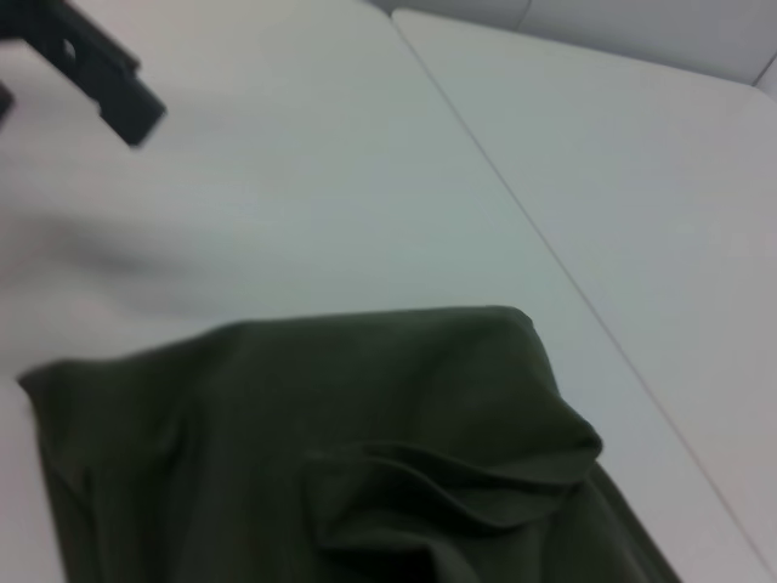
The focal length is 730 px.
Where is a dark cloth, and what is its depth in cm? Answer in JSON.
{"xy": [196, 497], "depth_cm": 27.2}
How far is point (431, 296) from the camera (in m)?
0.423
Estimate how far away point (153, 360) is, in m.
0.315
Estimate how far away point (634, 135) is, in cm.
73.0
